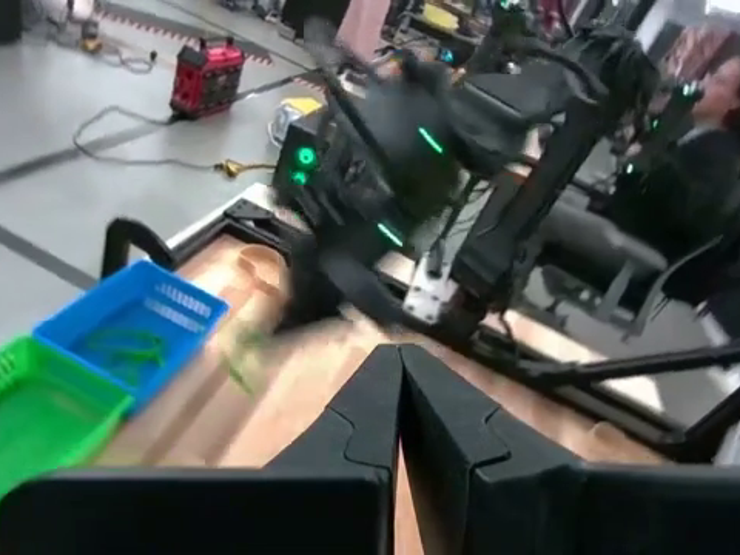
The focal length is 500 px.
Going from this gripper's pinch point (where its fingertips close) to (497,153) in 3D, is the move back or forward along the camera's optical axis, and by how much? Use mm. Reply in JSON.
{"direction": "forward", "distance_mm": 250}

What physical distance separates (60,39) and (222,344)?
11.872 feet

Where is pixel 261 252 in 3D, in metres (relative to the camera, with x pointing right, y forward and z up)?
(-0.155, 0.706, 0.036)

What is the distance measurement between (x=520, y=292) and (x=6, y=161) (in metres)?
2.247

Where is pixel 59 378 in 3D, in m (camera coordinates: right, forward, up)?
(-0.267, 0.418, -0.087)

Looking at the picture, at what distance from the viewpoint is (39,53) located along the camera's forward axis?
2920 mm

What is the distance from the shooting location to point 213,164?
2662mm

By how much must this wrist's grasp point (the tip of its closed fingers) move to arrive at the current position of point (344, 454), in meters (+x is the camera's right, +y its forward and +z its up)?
(-0.010, -0.049, -0.001)

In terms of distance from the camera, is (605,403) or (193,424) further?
(605,403)

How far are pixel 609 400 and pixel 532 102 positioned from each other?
1.650 feet

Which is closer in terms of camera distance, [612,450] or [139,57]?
[612,450]

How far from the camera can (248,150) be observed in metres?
2.958

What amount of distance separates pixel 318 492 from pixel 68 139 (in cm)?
278.5

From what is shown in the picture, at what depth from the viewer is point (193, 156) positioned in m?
2.654

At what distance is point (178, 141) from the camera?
2721mm

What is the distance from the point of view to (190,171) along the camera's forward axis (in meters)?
2.516

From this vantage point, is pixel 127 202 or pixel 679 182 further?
pixel 127 202

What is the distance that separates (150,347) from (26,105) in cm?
260.1

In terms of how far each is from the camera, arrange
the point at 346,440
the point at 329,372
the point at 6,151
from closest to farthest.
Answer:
the point at 346,440
the point at 329,372
the point at 6,151

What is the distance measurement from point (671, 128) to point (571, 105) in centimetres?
159.0

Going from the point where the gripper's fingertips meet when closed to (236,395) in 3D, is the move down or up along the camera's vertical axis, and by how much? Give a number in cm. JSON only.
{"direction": "down", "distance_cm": 10.3}

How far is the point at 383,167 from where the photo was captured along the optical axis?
1.063 feet

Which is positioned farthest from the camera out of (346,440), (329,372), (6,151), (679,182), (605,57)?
(6,151)

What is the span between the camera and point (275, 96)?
12.629ft

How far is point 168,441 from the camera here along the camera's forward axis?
44.6cm

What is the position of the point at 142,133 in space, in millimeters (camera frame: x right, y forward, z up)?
(-1227, 2651, 777)

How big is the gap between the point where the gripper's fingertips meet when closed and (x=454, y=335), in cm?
62.2
